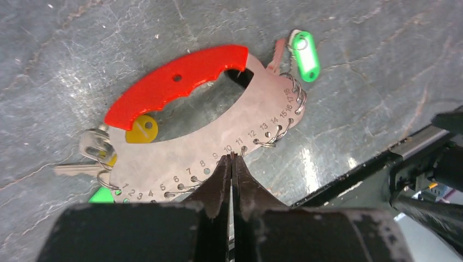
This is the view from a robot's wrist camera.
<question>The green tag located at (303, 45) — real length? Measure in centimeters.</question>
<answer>4.9</answer>
